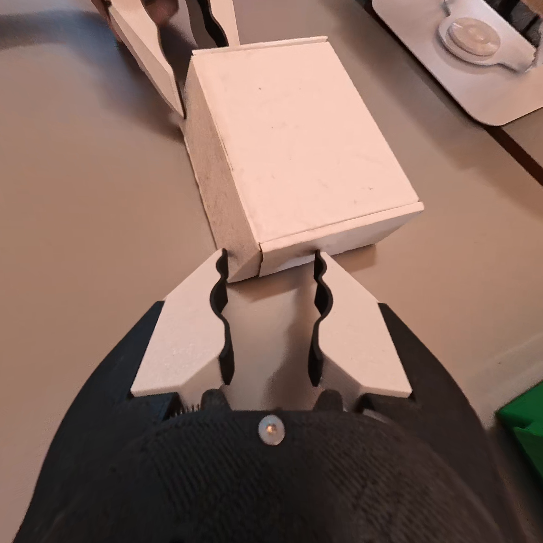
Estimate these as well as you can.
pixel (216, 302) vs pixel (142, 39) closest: pixel (216, 302)
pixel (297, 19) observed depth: 10.3 in
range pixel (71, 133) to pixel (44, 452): 8.9 in
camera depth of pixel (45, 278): 6.0 in
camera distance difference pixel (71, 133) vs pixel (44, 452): 2.4 in
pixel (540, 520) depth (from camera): 5.7 in
